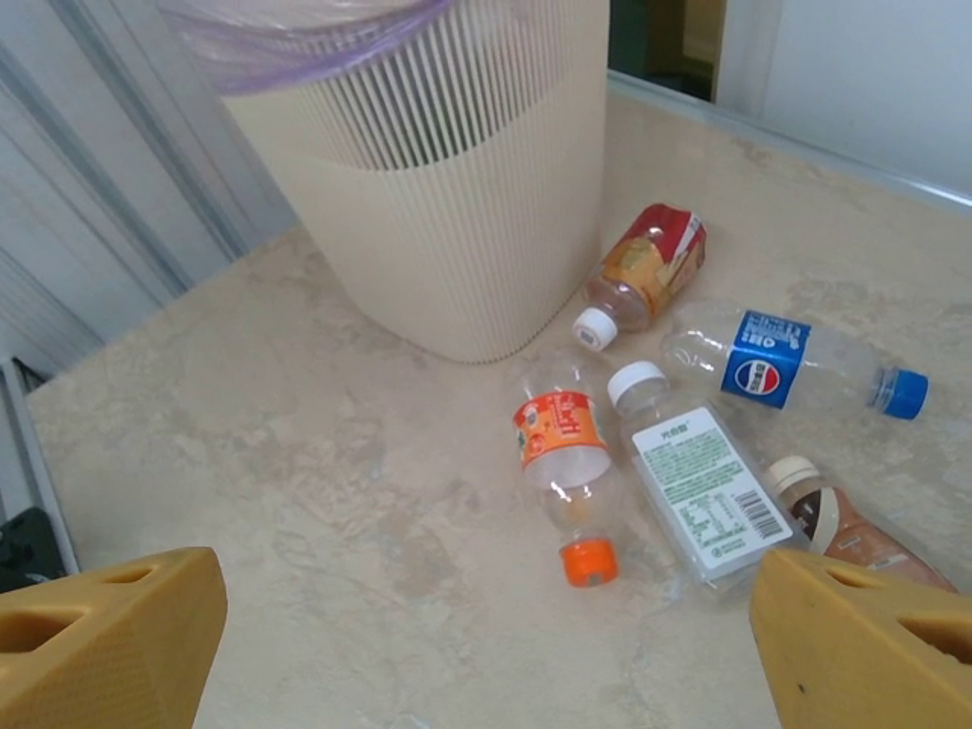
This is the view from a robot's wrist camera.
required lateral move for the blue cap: Right
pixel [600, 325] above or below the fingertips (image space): Above
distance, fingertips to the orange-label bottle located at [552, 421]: 28.7 cm
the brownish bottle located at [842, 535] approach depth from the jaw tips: 17.7 cm
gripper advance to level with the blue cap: 24.7 cm
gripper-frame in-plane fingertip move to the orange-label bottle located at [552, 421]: Right: 4.0 cm, down: 13.2 cm
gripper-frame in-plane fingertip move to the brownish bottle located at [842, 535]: Right: 19.1 cm, down: 15.5 cm
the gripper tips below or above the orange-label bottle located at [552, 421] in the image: Below
